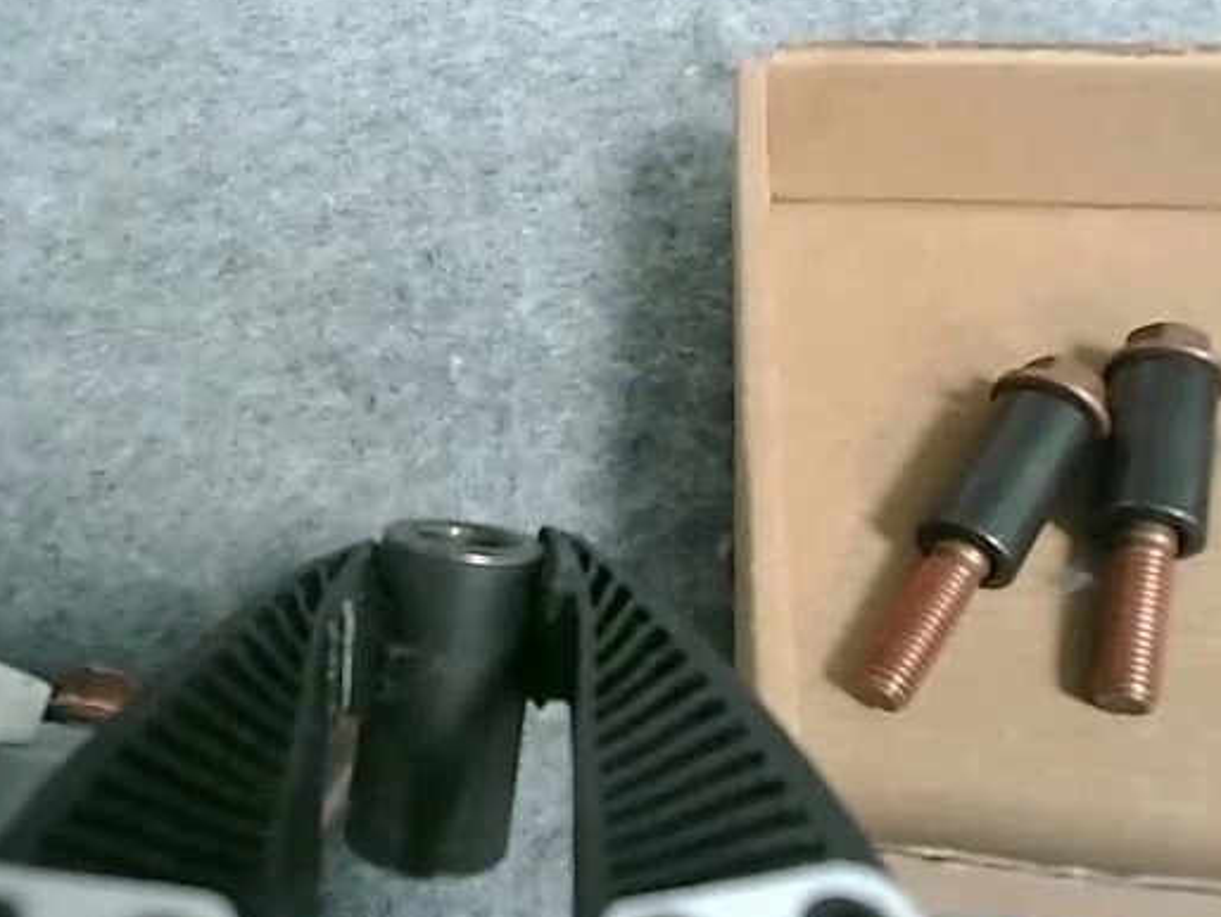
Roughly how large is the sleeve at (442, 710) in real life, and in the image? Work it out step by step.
Physical size ≈ 3.9 cm
Endpoints: (422, 878), (465, 522)
Apparent size = √((465 - 422)² + (878 - 522)²) = 359 px
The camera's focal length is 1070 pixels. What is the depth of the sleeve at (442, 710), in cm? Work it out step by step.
Depth = focal length · physical size / apparent size = 1070 · 3.9 / 359 = 11.6 cm
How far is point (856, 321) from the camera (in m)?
0.225
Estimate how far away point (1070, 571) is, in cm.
18.8
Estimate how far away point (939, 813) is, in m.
0.166
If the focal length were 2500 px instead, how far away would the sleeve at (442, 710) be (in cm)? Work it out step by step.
Depth = focal length · physical size / apparent size = 2500 · 3.9 / 359 = 27.2 cm
